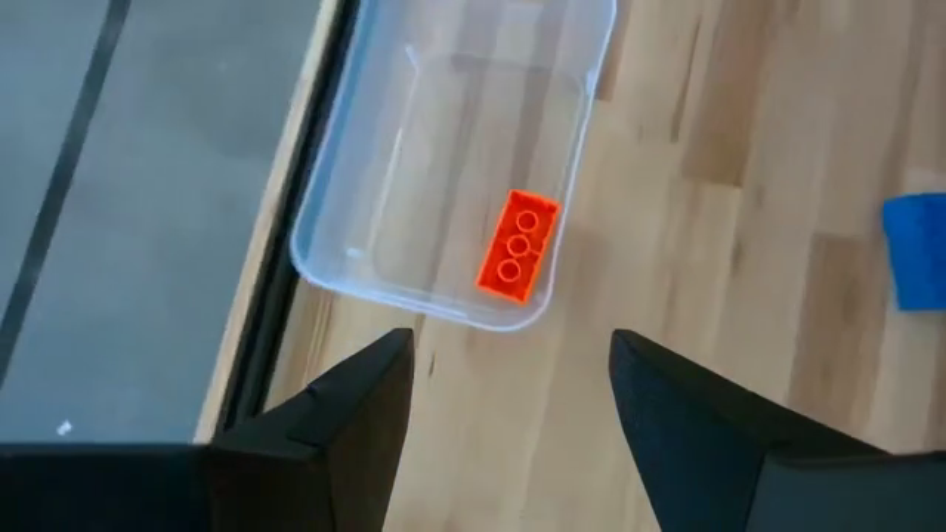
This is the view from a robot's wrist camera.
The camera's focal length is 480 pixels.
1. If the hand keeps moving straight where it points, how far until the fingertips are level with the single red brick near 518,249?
0.181m
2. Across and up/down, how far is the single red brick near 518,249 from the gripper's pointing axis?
right by 0.014m / down by 0.032m
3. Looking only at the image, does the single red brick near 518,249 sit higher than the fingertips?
yes
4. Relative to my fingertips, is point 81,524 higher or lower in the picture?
lower
